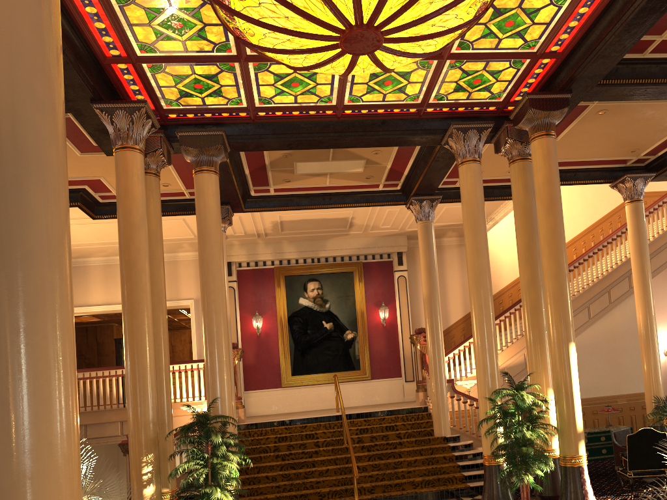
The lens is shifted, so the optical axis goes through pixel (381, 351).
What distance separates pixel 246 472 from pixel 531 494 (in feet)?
17.0

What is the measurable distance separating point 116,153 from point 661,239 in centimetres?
1224

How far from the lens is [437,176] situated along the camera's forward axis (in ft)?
34.8

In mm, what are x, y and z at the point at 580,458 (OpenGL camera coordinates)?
(2736, -1442, -7615)

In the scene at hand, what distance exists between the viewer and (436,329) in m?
11.6

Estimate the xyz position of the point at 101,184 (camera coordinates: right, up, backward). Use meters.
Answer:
(-5.09, 3.04, -10.36)

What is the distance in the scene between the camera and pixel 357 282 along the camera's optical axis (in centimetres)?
1640

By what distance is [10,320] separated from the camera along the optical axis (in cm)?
233

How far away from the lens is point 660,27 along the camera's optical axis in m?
7.01

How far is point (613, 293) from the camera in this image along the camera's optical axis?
1366 cm

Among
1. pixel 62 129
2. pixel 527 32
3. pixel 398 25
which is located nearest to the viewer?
pixel 62 129

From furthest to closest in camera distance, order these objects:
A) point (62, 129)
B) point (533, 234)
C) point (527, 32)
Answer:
point (533, 234)
point (527, 32)
point (62, 129)

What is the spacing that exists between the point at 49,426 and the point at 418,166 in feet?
30.7

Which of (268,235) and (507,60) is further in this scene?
(268,235)

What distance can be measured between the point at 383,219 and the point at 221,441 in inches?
351

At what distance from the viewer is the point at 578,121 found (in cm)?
950

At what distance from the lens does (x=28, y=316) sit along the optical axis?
2355 millimetres

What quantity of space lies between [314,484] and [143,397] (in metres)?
4.10

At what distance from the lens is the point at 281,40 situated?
5839mm

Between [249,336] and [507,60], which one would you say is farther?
[249,336]

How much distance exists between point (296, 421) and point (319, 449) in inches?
52.2

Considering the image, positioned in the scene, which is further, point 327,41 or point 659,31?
point 659,31

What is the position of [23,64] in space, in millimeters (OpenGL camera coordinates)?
(-1538, 1231, -2431)
